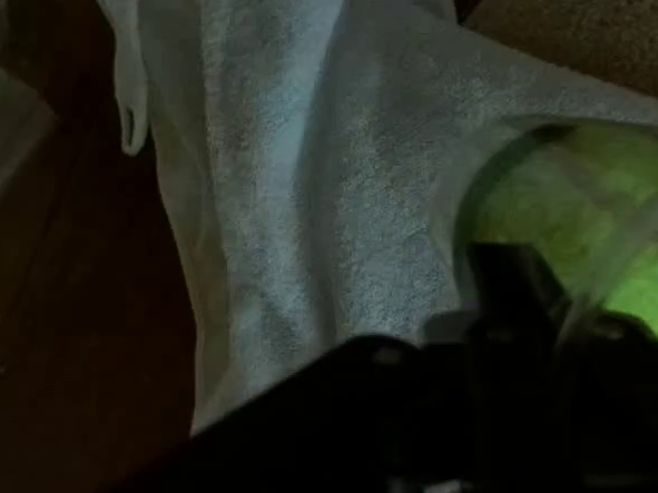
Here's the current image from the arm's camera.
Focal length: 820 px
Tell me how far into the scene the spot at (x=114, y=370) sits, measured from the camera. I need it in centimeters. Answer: 54.6
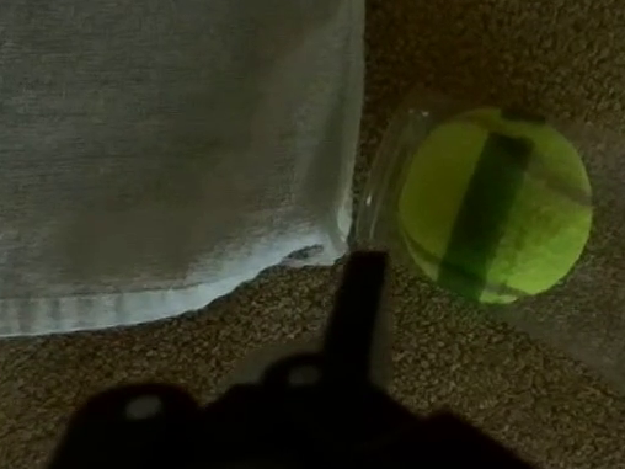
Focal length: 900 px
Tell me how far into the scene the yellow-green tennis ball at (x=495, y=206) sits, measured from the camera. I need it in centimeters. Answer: 26.7
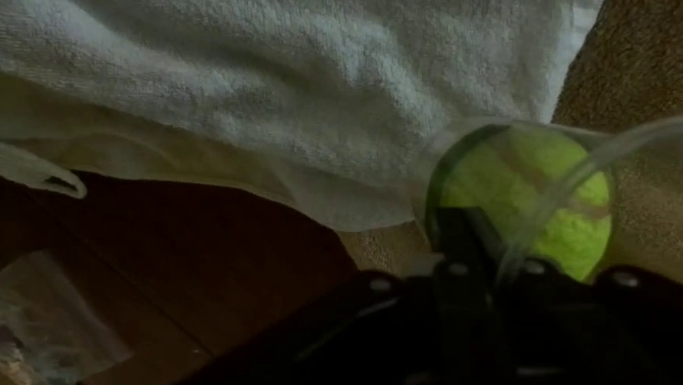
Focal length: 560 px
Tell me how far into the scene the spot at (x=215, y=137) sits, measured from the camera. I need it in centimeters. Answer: 32.8
